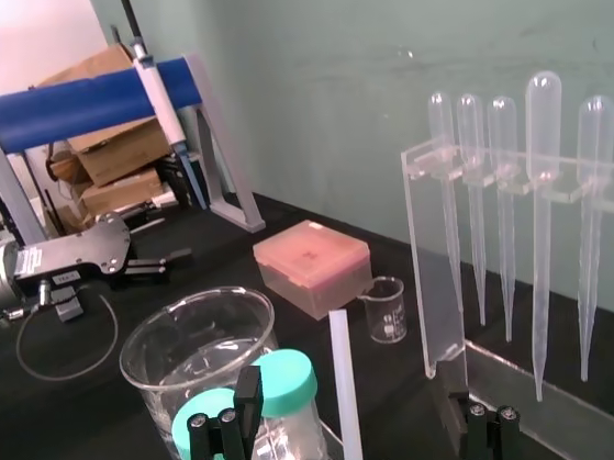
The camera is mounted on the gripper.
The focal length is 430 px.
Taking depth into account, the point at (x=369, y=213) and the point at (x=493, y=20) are 523 mm apart.
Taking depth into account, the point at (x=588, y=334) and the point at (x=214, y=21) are 1319 mm apart.
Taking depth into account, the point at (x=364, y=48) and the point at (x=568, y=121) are 412 mm apart.
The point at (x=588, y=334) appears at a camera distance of 222 mm.
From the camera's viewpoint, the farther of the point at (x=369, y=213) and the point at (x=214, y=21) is the point at (x=214, y=21).
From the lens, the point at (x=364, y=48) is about 836 mm away.
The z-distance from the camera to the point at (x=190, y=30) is 1432 mm.
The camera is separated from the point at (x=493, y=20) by 608 mm.
